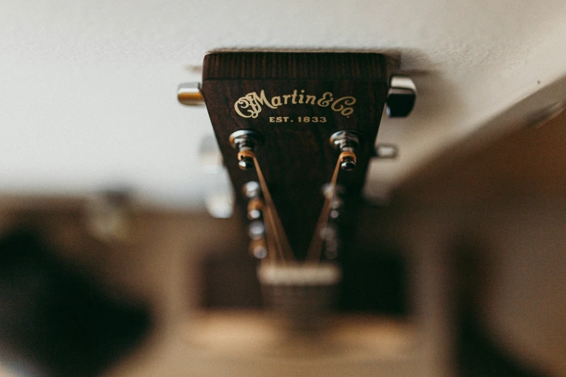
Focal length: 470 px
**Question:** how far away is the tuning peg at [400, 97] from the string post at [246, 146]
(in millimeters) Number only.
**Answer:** 71

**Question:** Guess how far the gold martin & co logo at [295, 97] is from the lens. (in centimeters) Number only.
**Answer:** 19

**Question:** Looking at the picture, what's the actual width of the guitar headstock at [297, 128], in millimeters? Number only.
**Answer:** 86

